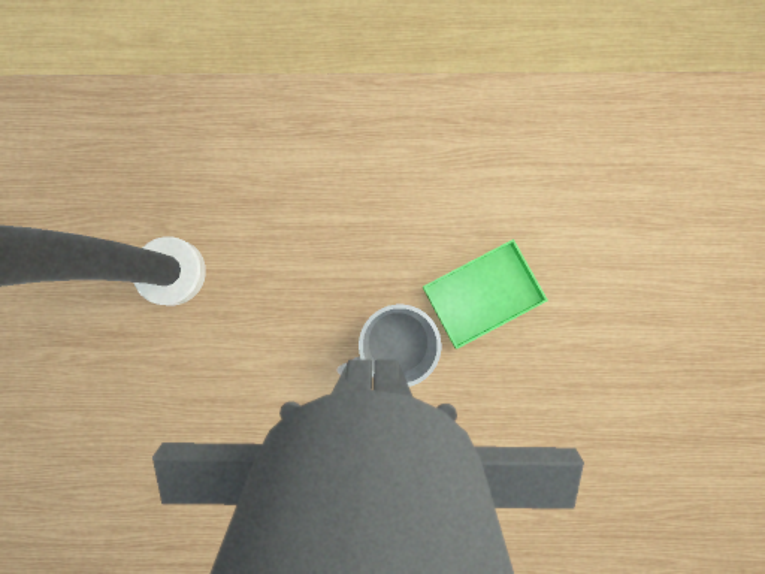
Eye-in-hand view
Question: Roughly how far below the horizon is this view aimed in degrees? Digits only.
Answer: 85

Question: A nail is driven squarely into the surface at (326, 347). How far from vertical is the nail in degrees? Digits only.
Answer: 0

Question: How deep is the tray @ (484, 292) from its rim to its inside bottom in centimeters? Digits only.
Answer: 1.4

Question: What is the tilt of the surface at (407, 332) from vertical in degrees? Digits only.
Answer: 90

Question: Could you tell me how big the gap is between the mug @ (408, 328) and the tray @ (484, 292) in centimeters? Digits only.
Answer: 1.9

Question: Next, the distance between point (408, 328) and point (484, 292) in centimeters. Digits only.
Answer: 11.1

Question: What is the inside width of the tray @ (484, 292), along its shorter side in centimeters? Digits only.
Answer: 8.5

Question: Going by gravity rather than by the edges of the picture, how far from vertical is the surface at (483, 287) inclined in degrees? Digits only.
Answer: 90

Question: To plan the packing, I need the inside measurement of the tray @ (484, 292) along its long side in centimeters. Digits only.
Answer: 12.7

